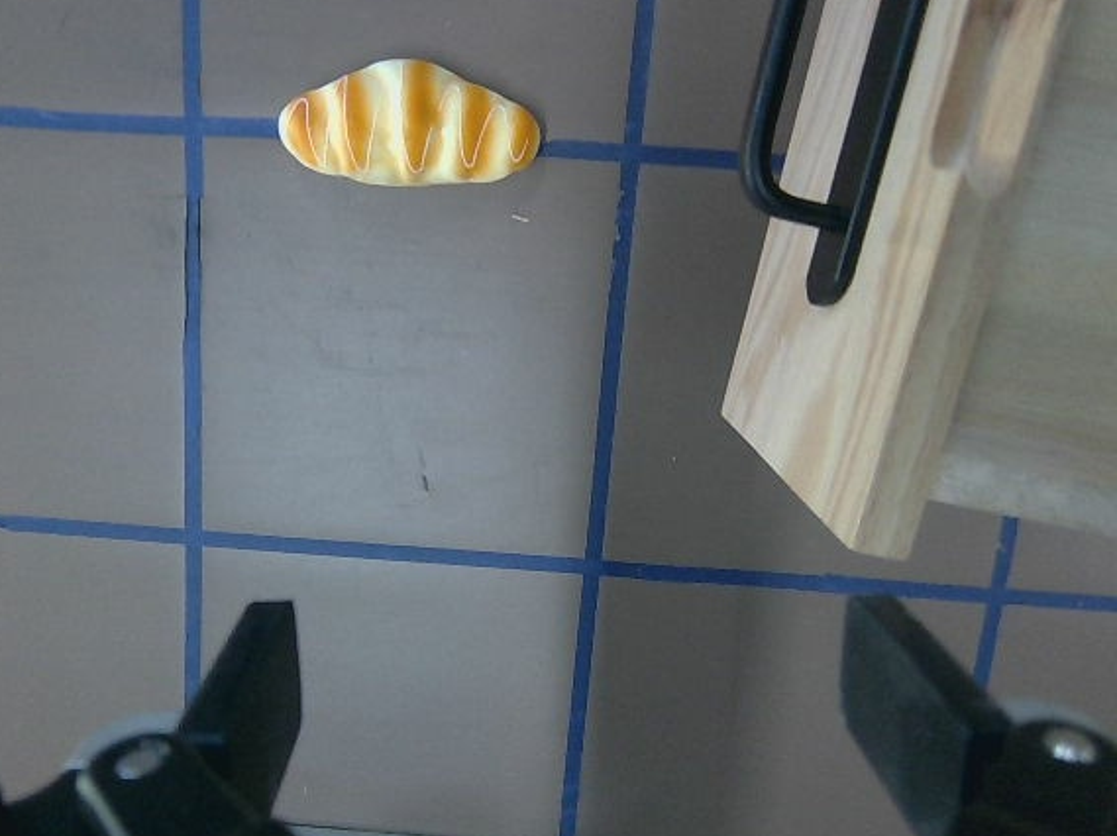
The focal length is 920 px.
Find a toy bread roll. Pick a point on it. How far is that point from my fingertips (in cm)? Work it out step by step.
Where the fingertips would meet: at (571, 614), depth ≈ 15.9 cm
Toy bread roll: at (411, 120), depth ≈ 44.5 cm
Ahead = object depth − fingertip depth = 44.5 − 15.9 = 28.6 cm
Right of the fingertips ≈ -5.7 cm
Down from the fingertips ≈ -17.0 cm
Total distance = √(ahead² + right² + down²) = √(28.6² + (-5.7)² + (-17.0)²) = 33.8 cm
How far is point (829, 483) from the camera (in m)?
0.236
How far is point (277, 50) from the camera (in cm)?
47.1
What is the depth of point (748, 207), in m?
0.480
